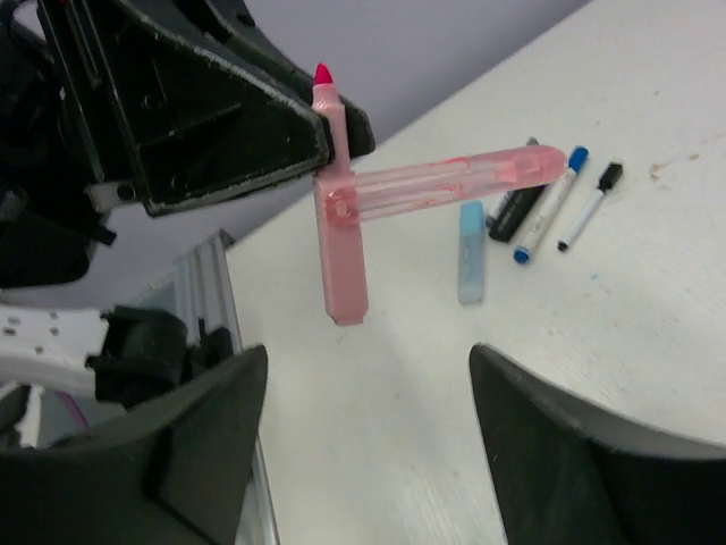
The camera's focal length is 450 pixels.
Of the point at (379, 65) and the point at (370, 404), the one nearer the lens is the point at (370, 404).
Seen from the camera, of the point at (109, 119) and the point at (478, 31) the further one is the point at (478, 31).
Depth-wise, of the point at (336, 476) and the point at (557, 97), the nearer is the point at (336, 476).
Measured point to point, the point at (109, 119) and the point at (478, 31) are 24 inches apart.
